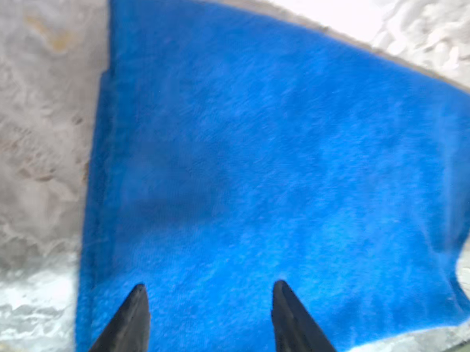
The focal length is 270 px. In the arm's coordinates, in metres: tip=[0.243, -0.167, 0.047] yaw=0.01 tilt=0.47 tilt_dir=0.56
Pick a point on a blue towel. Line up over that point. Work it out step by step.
Blue towel: at (287, 159)
Going straight down, the gripper lands at: (180, 250)
Gap right in the image ≈ 0.053 m
Gap up in the image ≈ 0.035 m
Image right, in the arm's axes = (cos(yaw), sin(yaw)) = (cos(0.01), sin(0.01)) = (1.000, 0.010)
Image up, in the arm's axes = (-sin(yaw), cos(yaw)) = (-0.010, 1.000)
Move = gap right * image right + gap up * image up = 0.053 * (1.000, 0.010) + 0.035 * (-0.010, 1.000) = (0.053, 0.036) m
Goal = tip + move = (0.243, -0.167) + (0.053, 0.036) = (0.296, -0.131) m
Distance to move = sqrt(0.053^2 + 0.036^2) = 0.064 m
Lined up already (within 0.02 m)? 0.064 >= 0.02, so no
